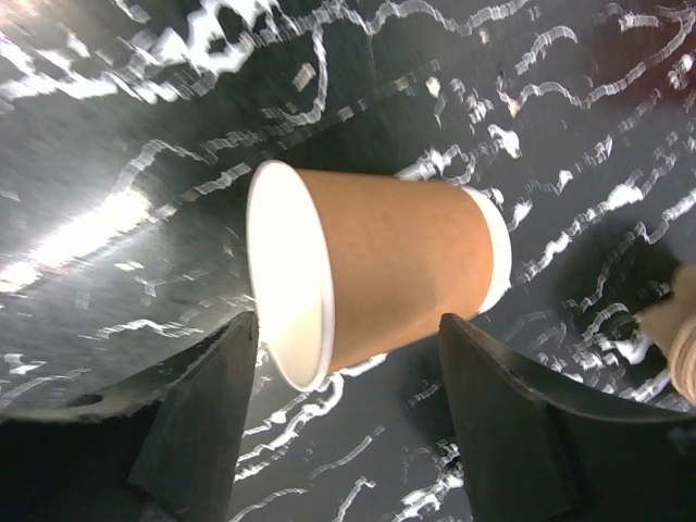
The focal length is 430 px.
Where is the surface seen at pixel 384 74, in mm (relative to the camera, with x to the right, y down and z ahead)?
(15, -90, 200)

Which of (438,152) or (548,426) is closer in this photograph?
(548,426)

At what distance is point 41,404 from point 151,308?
0.067 metres

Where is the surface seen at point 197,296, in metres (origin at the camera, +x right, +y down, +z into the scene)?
(-0.074, 0.015, 0.204)

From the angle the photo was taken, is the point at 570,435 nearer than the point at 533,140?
Yes

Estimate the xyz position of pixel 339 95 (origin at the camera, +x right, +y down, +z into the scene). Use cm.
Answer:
(-0.6, -7.9, 19.6)

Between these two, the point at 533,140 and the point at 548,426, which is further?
the point at 533,140

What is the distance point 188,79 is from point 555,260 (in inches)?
9.08

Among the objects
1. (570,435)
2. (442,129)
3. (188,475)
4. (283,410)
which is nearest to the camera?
(570,435)

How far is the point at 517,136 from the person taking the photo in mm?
233

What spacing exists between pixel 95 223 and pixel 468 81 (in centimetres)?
18.8

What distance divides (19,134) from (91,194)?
0.032m

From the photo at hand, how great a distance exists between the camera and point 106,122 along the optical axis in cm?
17.0

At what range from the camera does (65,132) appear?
16.7cm

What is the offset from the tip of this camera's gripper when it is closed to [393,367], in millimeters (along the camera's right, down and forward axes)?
(26, 41, 105)

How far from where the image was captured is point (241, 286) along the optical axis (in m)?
0.209

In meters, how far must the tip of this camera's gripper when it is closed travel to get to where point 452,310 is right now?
0.046

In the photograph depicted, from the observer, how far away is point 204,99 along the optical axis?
17.9 centimetres

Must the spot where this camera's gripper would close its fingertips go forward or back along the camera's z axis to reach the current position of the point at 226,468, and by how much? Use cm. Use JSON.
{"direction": "back", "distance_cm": 3.7}

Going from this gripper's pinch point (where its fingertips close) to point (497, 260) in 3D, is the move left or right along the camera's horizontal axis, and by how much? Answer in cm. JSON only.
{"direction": "right", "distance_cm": 6.2}

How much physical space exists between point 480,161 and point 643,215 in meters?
0.139

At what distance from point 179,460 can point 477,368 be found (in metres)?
0.069

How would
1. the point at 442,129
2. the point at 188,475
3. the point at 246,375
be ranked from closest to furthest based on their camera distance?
the point at 188,475 < the point at 246,375 < the point at 442,129

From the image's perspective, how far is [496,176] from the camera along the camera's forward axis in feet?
0.777

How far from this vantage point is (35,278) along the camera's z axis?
0.587ft

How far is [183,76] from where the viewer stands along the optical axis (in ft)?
0.571

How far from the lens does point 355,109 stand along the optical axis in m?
0.201
